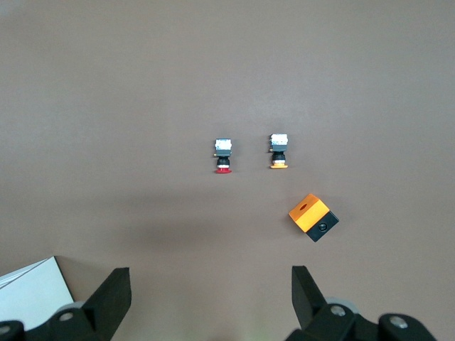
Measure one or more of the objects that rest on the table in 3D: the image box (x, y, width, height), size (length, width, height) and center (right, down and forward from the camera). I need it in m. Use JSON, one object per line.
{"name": "orange and black block", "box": [289, 194, 50, 48], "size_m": [0.074, 0.070, 0.077], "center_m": [0.188, 0.100, 0.618]}
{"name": "small toy figure", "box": [214, 139, 18, 35], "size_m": [0.076, 0.035, 0.030], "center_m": [-0.011, -0.033, 0.632]}
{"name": "small toy figure", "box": [269, 134, 19, 35], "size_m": [0.076, 0.036, 0.028], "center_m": [0.116, -0.045, 0.629]}

